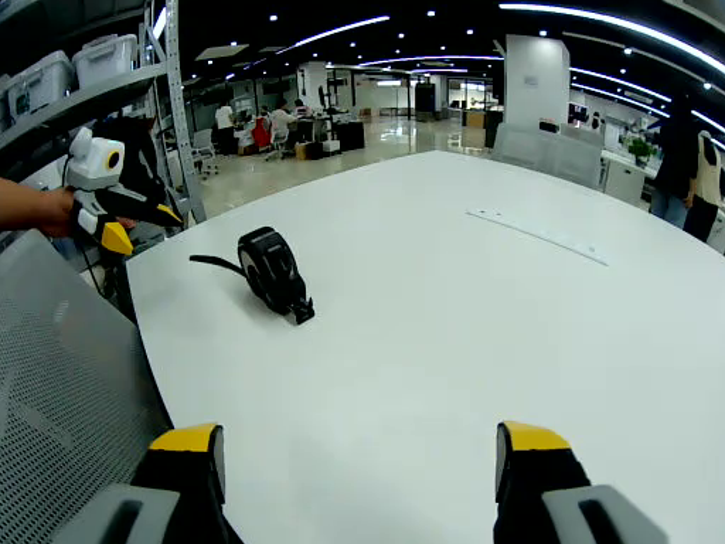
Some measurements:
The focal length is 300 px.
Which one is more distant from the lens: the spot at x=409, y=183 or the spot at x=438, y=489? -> spot at x=409, y=183
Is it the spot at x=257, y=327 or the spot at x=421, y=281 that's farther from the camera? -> spot at x=421, y=281
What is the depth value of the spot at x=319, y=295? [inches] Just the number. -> 14.0
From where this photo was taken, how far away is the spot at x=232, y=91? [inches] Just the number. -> 200.7
